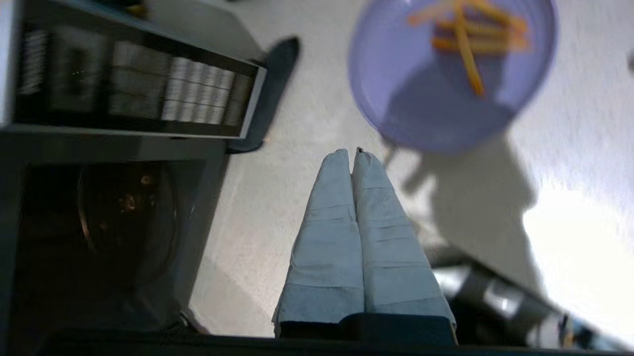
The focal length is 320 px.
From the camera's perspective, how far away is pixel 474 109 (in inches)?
12.60

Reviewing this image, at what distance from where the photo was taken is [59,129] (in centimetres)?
26.5

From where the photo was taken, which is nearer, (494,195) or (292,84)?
(494,195)

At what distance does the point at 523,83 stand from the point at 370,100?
15.0cm

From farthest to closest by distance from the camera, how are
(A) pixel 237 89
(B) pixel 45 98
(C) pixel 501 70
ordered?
(A) pixel 237 89 > (C) pixel 501 70 > (B) pixel 45 98

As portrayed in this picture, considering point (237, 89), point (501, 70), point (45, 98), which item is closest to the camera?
point (45, 98)

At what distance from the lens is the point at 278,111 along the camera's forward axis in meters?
0.436

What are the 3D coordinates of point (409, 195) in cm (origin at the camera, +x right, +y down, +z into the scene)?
(10.4, 2.0, 36.2)

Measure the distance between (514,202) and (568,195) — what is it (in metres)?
0.045

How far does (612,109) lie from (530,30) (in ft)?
0.323

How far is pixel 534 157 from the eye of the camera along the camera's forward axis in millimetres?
305

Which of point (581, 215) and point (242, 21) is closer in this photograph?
point (581, 215)

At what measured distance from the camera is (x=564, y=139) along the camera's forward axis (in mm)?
293

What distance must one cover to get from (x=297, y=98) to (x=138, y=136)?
0.194 m

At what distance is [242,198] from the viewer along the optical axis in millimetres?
484

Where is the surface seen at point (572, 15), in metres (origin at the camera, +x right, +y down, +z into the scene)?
(0.228, -0.145, 0.283)

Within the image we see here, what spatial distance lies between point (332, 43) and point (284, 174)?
0.181 m

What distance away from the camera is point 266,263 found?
0.474 m

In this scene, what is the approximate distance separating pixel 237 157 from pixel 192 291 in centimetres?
26.5

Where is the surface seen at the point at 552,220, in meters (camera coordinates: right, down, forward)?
(0.223, 0.041, 0.301)

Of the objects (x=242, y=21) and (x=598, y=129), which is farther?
(x=242, y=21)

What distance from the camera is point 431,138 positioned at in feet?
1.106

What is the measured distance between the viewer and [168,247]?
1.663ft
